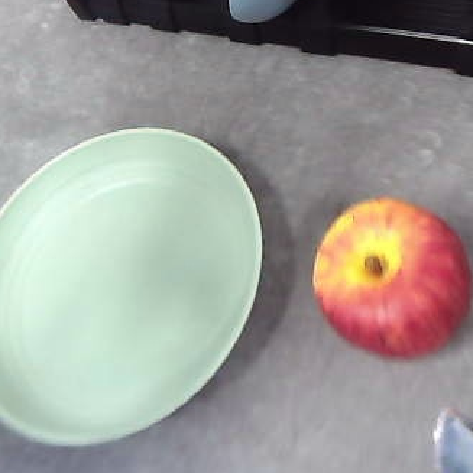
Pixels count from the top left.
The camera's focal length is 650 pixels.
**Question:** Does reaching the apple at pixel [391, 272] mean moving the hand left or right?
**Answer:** right

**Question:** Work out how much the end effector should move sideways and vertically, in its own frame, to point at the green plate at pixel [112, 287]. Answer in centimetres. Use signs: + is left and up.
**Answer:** (6.6, -6.7)

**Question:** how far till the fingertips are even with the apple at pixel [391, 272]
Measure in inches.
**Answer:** 6.1

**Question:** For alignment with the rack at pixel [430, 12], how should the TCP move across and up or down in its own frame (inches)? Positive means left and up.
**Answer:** (-5.0, 3.7)

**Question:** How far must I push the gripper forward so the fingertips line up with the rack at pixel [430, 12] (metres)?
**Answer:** 0.313

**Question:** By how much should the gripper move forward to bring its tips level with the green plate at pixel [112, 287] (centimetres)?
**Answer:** 27.2

